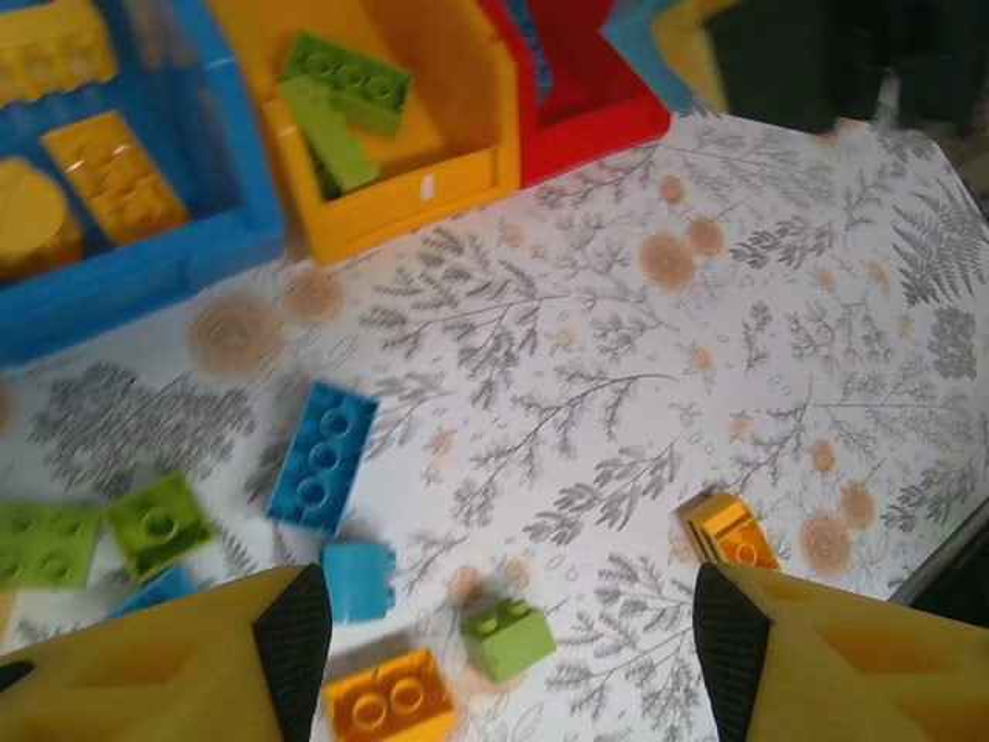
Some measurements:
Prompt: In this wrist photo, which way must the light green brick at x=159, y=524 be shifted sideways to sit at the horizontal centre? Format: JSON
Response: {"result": "right"}

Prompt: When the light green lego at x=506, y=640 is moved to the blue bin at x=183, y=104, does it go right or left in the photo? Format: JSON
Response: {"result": "left"}

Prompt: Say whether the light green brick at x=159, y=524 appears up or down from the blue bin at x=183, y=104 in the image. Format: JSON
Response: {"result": "down"}

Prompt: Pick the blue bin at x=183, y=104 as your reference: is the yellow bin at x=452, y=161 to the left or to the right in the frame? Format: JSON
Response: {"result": "right"}

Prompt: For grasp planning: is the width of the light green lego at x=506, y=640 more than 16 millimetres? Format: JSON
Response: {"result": true}

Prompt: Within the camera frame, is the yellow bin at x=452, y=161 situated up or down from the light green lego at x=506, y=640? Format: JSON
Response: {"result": "up"}

